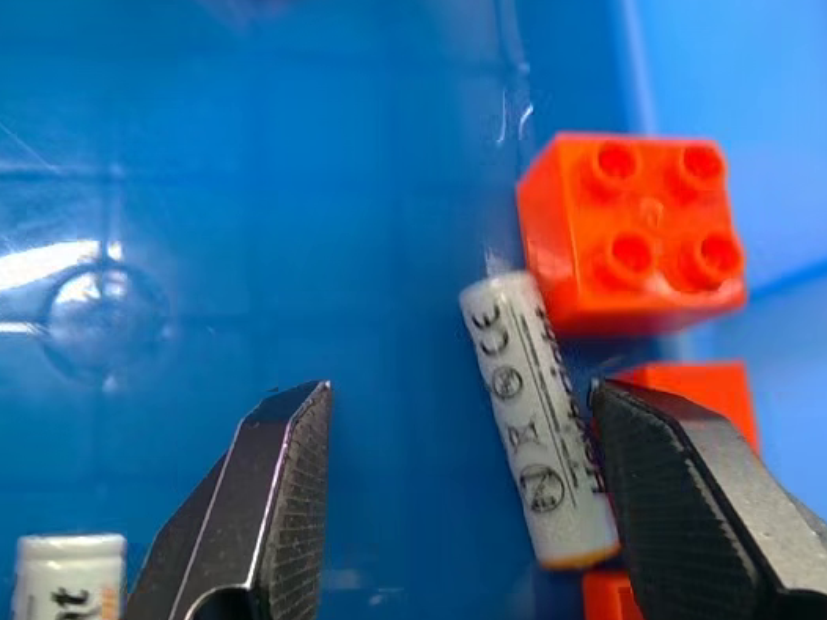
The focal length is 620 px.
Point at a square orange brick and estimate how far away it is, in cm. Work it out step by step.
Position in the image: (629, 230)
Opposite edges: (627, 136), (635, 333)
Apparent size = sqrt((635 - 627)^2 + (333 - 136)^2) = 197 px
True size ≈ 3.4 cm
Distance = focal length * true size / apparent size = 620 * 3.4 / 197 = 10.7 cm
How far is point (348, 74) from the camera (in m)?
0.12
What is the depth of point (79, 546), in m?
0.09
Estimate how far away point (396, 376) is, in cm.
11.3
